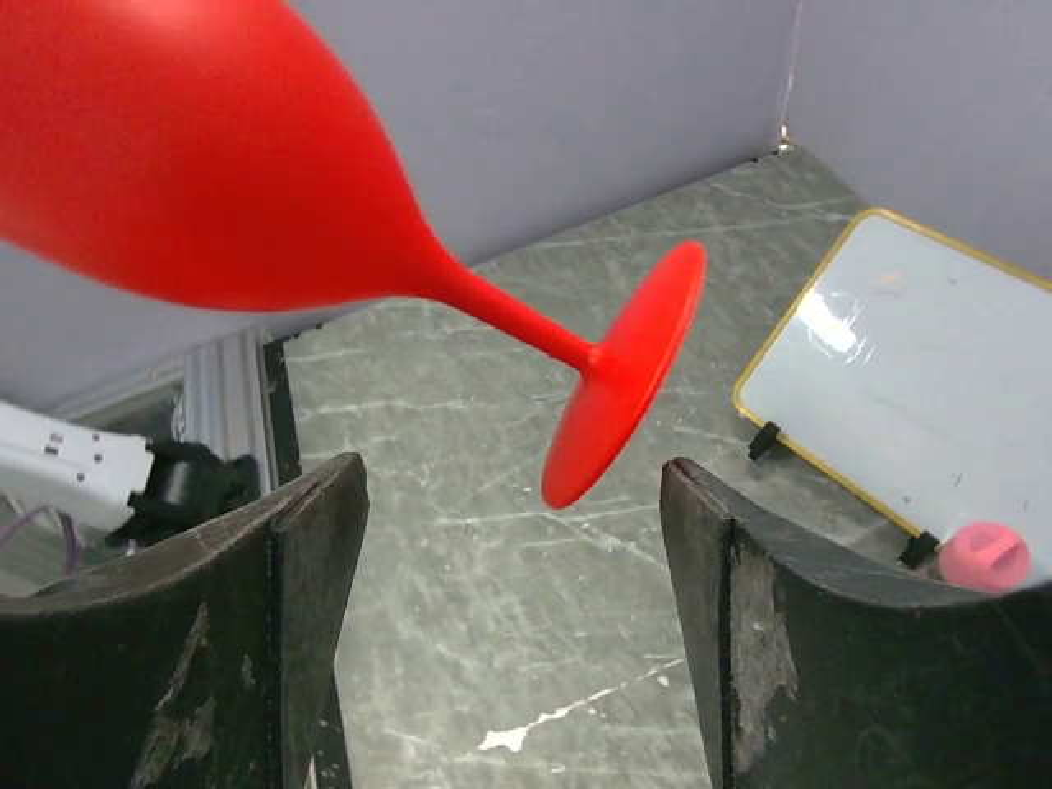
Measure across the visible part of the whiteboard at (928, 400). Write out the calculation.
Real span ≈ 21.4 cm
Edge pixels: (879, 509), (992, 260)
Span in pixels = √((992 - 879)² + (509 - 260)²) = 273 px
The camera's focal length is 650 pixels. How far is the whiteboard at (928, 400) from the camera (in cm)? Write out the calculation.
Distance from the camera = focal length × real span / span in pixels = 650 × 21.4 / 273 = 51.0 cm
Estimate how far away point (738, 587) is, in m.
0.09
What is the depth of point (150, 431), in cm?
76.6
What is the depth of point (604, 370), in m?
0.16
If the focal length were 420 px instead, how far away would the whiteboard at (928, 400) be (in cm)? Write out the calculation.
Distance from the camera = focal length × real span / span in pixels = 420 × 21.4 / 273 = 32.9 cm
